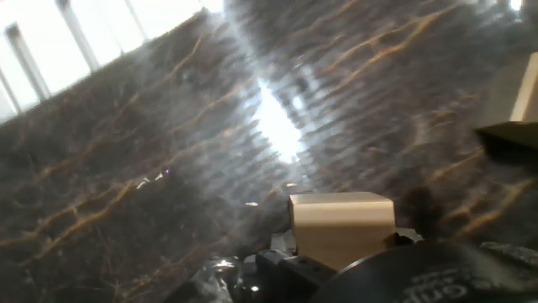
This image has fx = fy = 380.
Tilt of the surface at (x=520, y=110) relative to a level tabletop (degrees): 67°
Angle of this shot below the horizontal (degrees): 88°
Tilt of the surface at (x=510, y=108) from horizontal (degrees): 89°
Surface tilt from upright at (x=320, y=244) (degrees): 88°
